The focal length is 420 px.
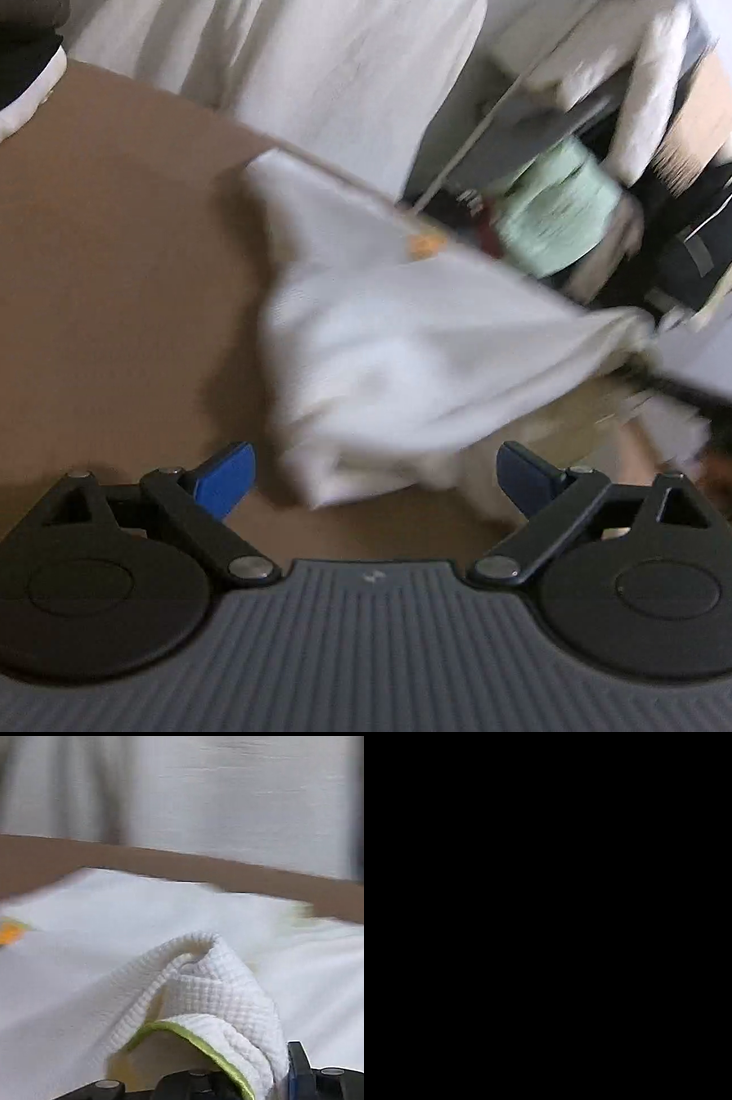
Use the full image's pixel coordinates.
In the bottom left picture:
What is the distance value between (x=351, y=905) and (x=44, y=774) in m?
0.81

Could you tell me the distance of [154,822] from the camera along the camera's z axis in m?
0.88

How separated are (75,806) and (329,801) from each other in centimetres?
58.7

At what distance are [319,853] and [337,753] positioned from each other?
23.0cm

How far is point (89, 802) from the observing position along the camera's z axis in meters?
0.94

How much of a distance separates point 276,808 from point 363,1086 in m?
0.83

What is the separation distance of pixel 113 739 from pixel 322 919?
63.4cm

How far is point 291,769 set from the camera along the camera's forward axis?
0.82 m

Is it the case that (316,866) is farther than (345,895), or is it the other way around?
(316,866)

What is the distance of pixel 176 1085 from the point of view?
0.09 meters

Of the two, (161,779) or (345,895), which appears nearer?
(345,895)

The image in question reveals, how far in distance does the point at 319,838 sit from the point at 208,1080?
0.84 m

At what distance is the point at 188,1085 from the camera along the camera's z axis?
0.291 ft

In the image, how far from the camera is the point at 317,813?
84.3 centimetres

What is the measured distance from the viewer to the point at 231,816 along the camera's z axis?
2.842 feet

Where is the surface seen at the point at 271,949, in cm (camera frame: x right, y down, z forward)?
(9.5, 3.3, 43.3)

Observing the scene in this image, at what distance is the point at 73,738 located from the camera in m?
0.90

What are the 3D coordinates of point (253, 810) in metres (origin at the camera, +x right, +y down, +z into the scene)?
(0.146, -0.232, 0.857)

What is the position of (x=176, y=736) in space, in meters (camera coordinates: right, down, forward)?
(-0.025, -0.386, 0.825)

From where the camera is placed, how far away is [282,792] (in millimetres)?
839
